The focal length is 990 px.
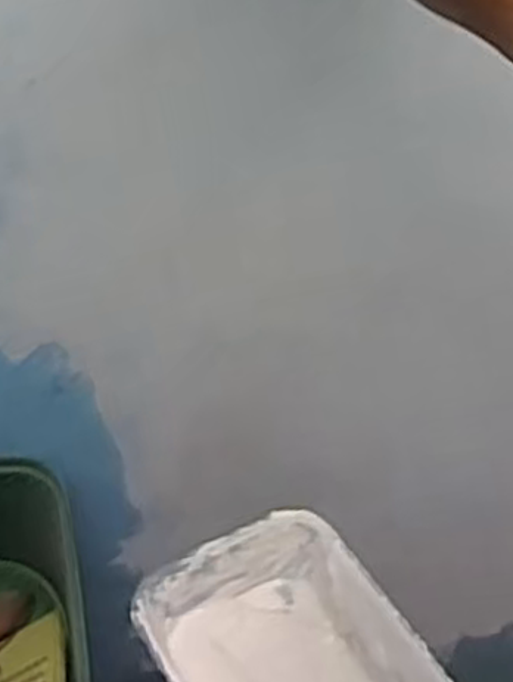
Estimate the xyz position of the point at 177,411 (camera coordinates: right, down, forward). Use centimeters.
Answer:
(-5.5, 4.8, 68.6)

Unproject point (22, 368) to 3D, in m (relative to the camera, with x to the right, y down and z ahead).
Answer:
(-0.153, 0.018, 0.647)

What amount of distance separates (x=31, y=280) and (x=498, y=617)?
28.40 inches

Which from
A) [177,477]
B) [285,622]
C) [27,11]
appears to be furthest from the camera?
[177,477]

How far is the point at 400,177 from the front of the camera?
0.626 m

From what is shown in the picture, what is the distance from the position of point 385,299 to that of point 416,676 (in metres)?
0.258

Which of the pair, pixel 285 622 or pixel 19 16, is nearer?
pixel 19 16

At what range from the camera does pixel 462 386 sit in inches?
30.83

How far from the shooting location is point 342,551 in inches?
21.85

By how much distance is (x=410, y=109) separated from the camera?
58.2 cm

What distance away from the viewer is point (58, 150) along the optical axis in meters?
0.505

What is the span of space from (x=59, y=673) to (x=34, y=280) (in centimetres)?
27.9

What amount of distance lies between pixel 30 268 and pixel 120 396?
0.476 feet

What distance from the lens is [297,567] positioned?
58.9cm

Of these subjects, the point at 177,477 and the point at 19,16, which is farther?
the point at 177,477

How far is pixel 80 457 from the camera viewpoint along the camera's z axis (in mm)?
759

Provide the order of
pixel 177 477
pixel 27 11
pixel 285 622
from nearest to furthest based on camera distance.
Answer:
1. pixel 27 11
2. pixel 285 622
3. pixel 177 477

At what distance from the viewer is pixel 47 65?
0.460 m

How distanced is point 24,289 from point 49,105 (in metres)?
0.142

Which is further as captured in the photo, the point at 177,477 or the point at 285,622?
the point at 177,477

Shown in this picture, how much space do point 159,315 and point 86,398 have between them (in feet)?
0.367

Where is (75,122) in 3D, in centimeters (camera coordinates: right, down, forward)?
(-9.2, -11.1, 49.1)

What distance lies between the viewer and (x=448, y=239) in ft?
2.233
